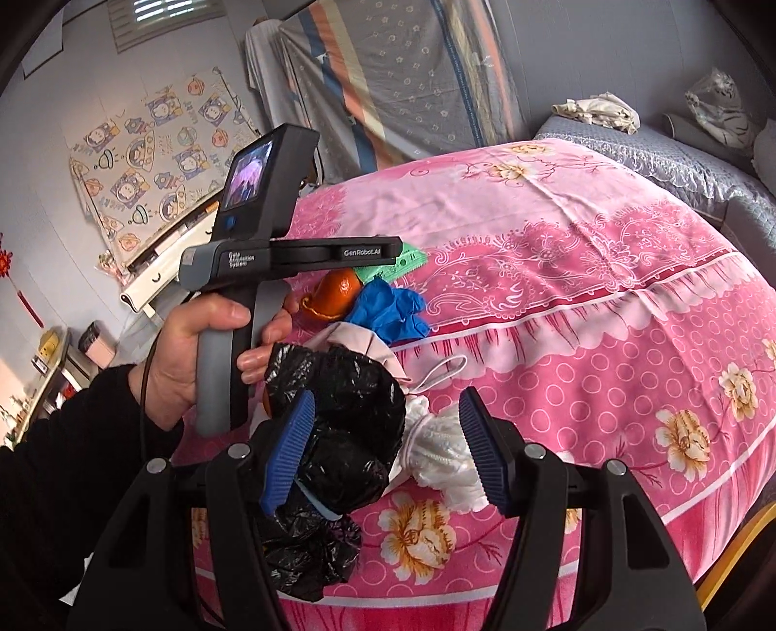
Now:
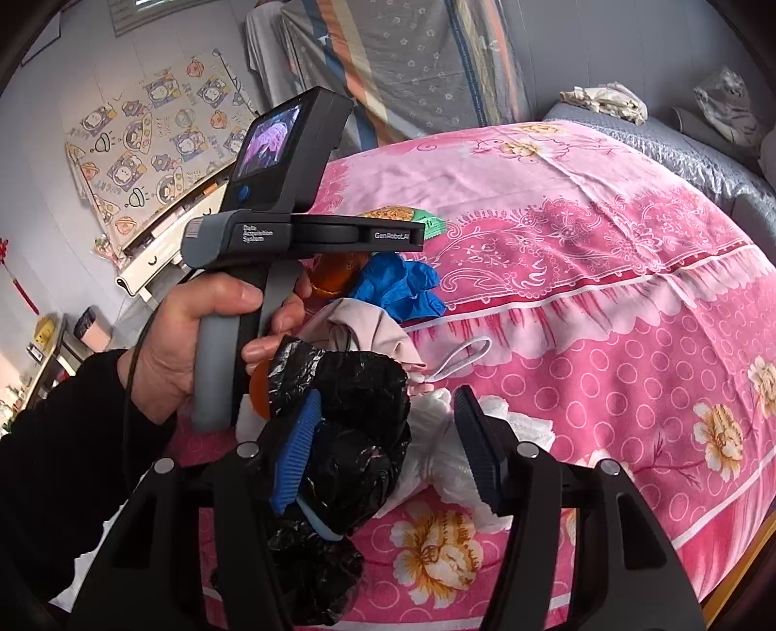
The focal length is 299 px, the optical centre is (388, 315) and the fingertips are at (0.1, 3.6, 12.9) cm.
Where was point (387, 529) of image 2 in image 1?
[375, 516]
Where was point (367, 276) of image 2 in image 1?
[361, 302]
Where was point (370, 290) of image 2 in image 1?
[364, 315]
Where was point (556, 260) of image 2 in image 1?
[532, 283]
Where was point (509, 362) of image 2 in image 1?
[482, 376]
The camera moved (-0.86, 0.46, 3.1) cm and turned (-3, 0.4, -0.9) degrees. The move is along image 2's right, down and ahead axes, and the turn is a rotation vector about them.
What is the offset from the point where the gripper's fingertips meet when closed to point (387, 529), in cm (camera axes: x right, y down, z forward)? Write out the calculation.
Same point in image 1: (375, 516)
Lens distortion: noticeable, but triangulation still works here
Without the rotation = (375, 516) rotated by (3, -0.4, 0.9) degrees = (370, 494)
Shift in y = 494 - 529 = -35 px
Pixels from centre = 494 - 315 = 179 px
Depth = (focal length × move down - pixels from centre × move ahead) / shift = (299 × 0.46 - 179 × 3.1) / (-35) = (137.54 - 554.9) / (-35) = -417.36 / (-35) = 11.9 cm
Right of the camera ≈ -0.1 cm
Down from the camera ≈ 10.5 cm
Offset = (right, down, depth) - fingertips = (-0.1, 10.5, 11.9) - (0.1, 3.6, 12.9) = (-0.2, 6.9, -1.0) cm
Would closing now pinch that exact spot? no
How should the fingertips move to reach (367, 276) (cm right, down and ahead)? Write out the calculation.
Same point in image 1: (361, 302)
Lens distortion: too large to triangulate
Estimated depth ≈ 21.1 cm
Right of the camera = (x - centre x) × depth / focal length = (367 - 388) × 21.1 / 299 = -1.5 cm
Down from the camera = (y - centre y) × depth / focal length = (276 - 315) × 21.1 / 299 = -2.8 cm
Offset = (right, down, depth) - fingertips = (-1.5, -2.8, 21.1) - (0.1, 3.6, 12.9) = (-1.6, -6.4, 8.2) cm
Would closing now pinch that exact spot? no
